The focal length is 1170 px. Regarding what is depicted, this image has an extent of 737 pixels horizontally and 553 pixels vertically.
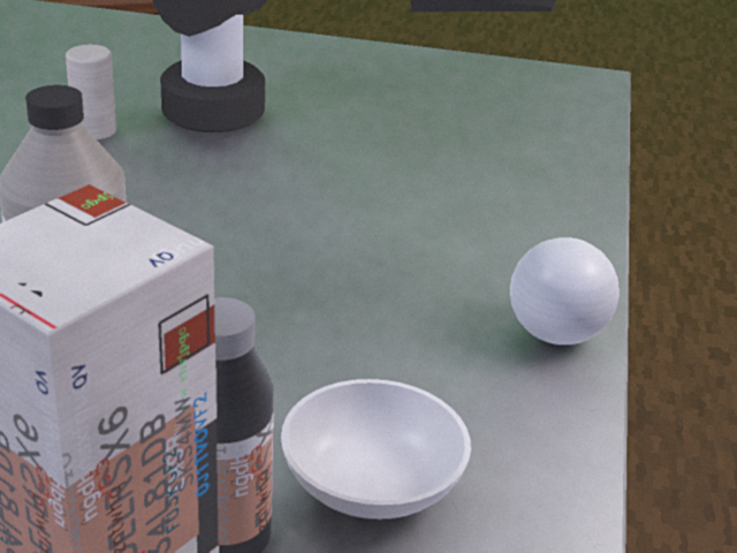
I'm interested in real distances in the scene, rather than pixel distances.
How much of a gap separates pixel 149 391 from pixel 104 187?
0.212 meters

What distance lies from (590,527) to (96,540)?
0.267 m

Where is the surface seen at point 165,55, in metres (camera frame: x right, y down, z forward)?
(-0.193, -0.209, 1.101)

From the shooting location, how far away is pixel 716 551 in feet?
5.321

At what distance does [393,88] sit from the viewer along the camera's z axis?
3.499 feet

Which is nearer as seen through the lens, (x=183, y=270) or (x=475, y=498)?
(x=183, y=270)

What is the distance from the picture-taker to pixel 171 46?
1.121 m

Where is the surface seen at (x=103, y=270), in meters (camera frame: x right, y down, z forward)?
(-0.099, -0.002, 0.434)

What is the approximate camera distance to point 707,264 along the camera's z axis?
7.418 ft

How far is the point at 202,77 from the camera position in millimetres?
960

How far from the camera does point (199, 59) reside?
0.951 meters

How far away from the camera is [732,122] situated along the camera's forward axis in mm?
2817

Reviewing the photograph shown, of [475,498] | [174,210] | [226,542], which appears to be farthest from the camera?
[174,210]

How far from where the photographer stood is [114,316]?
423 millimetres

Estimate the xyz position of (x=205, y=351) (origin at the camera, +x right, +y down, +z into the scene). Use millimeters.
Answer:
(-67, 31, 476)

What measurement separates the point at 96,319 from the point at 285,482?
0.234 m

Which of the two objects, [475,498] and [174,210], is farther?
[174,210]

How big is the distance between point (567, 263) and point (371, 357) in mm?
132

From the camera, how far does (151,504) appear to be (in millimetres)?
486

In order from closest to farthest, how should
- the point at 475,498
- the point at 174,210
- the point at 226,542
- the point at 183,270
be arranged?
the point at 183,270 < the point at 226,542 < the point at 475,498 < the point at 174,210

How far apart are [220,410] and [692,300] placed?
1.760 meters

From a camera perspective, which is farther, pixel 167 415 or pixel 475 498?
pixel 475 498

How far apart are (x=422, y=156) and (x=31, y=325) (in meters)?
0.585
